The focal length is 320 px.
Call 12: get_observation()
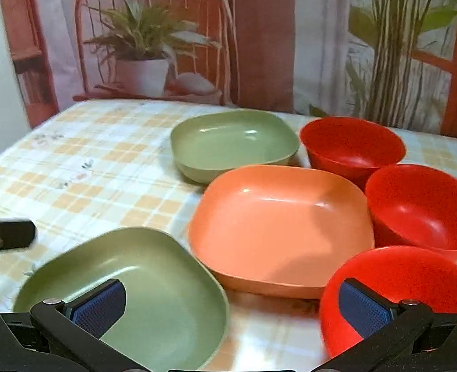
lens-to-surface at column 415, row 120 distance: 0.513 m
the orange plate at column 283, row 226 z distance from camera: 0.298 m
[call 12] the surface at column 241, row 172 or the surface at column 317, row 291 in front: The surface at column 317, row 291
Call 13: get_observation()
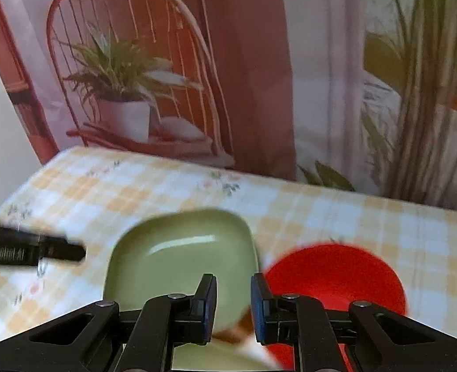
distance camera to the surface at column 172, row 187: 0.446 m
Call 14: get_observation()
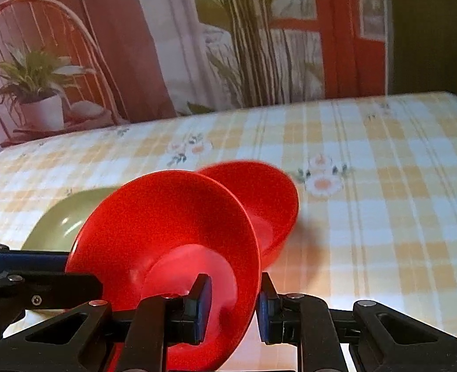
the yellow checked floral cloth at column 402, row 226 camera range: 0.266 m
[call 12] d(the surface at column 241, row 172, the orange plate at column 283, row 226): 0.069 m
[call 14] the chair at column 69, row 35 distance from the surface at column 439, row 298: 0.692 m
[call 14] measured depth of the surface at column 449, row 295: 0.203 m
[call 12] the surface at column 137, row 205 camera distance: 0.342 m
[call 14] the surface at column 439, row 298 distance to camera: 0.204 m
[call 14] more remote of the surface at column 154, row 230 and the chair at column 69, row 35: The chair at column 69, row 35
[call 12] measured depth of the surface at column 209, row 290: 0.219 m
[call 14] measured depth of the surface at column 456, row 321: 0.185 m
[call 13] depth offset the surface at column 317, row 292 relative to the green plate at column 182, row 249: -0.080 m
